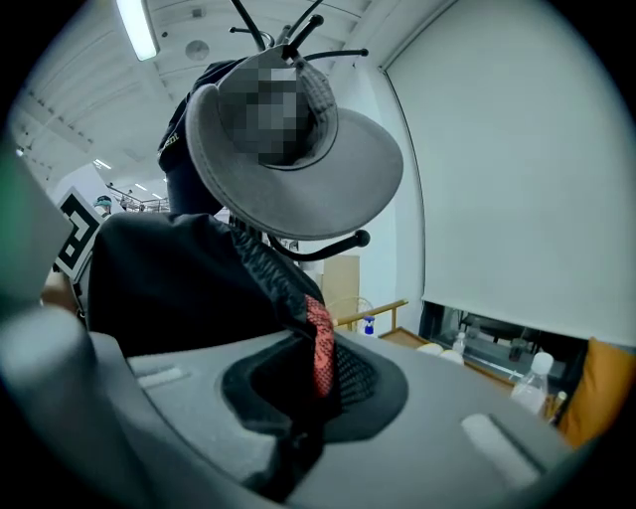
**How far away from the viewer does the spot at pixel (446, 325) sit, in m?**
About 0.823 m.

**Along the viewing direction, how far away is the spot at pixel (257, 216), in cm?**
Approximately 6.7 cm.

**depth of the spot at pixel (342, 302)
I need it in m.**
That's 1.164 m.

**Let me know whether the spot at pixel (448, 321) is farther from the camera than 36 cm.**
yep

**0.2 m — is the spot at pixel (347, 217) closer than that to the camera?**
yep

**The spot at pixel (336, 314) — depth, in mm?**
Maybe 1226 mm.

